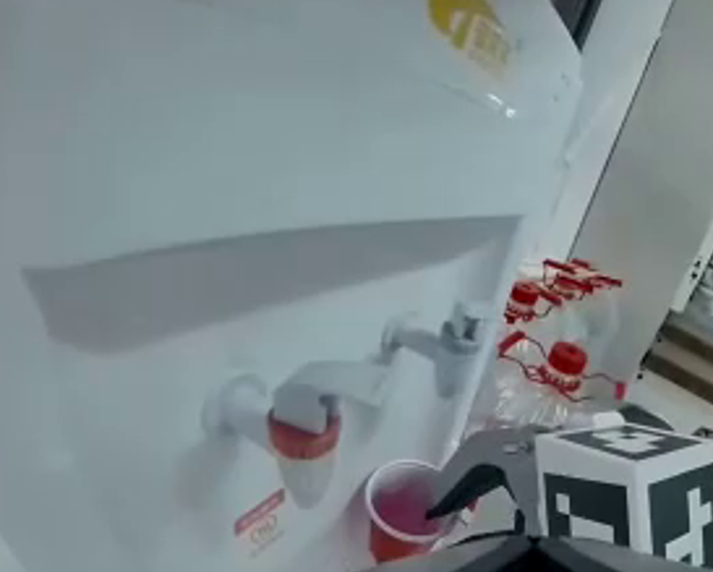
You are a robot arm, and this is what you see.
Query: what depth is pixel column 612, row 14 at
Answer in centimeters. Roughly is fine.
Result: About 105 centimeters
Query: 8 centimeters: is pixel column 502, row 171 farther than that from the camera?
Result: Yes
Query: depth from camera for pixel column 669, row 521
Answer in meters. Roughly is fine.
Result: About 0.09 meters
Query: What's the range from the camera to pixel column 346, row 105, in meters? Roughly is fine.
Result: About 0.11 meters
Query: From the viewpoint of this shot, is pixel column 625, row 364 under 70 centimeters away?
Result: No
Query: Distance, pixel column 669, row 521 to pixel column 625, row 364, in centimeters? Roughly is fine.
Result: About 135 centimeters
